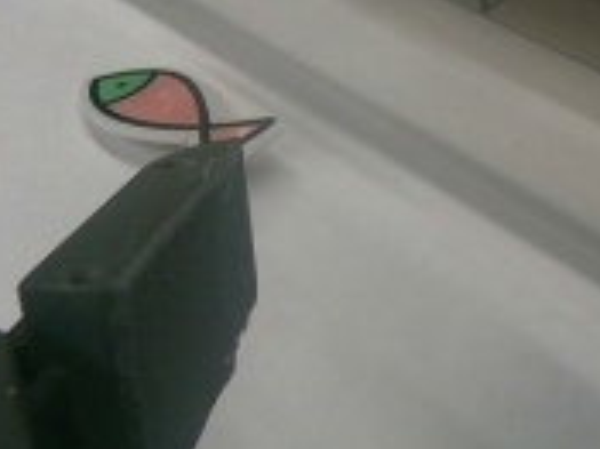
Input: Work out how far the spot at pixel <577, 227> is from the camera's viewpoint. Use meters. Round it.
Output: It's about 0.15 m away.
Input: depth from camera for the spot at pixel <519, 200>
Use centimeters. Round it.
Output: Somewhere near 15 cm.
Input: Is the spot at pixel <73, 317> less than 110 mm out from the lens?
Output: Yep
